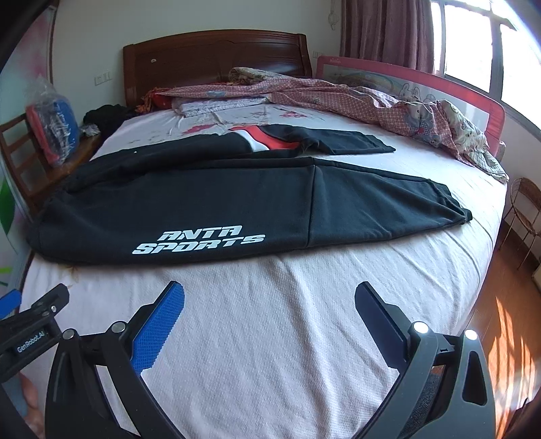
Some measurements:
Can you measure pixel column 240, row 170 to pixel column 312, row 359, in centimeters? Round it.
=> 29 centimeters
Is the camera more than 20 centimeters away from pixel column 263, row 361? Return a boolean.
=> false
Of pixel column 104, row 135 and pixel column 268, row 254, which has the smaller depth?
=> pixel column 268, row 254
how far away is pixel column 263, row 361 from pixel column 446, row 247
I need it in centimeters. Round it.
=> 28 centimeters
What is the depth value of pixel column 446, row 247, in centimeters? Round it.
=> 22 centimeters
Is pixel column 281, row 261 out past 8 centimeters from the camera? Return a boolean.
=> true
